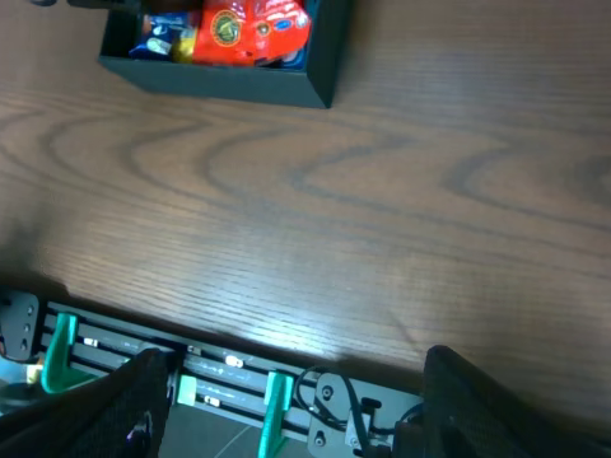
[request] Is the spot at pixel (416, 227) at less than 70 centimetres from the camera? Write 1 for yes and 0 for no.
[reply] 1
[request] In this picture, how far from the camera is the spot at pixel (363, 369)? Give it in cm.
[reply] It's 35 centimetres away.
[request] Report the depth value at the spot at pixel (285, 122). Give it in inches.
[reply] 15 inches, roughly.
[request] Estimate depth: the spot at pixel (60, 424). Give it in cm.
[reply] That's 6 centimetres.
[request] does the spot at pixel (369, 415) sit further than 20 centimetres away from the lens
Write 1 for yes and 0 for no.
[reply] 1
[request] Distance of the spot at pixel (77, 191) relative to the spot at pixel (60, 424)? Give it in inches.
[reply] ~18 inches
